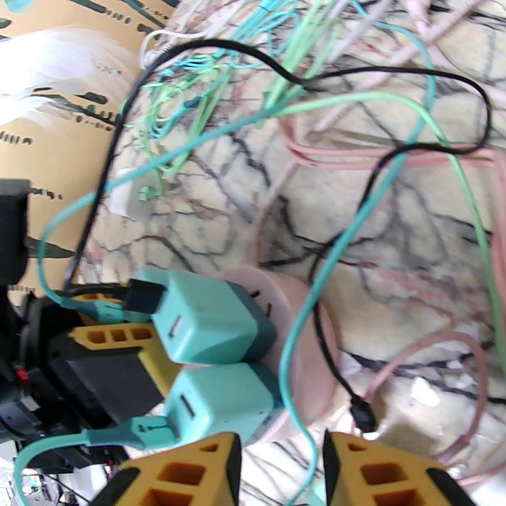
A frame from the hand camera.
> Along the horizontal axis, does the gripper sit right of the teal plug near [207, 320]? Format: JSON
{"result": true}
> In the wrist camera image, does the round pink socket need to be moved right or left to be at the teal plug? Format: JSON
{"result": "left"}
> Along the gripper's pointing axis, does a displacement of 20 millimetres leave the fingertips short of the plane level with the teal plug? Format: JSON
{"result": true}
